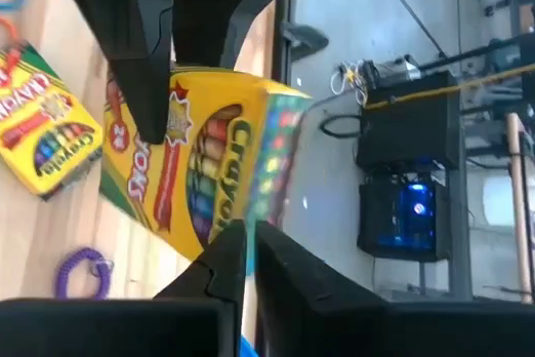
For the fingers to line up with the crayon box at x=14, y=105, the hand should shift 164 mm to the left.
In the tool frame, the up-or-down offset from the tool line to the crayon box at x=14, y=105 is 19 mm up.
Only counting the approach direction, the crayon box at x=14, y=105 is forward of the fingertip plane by 149 mm.
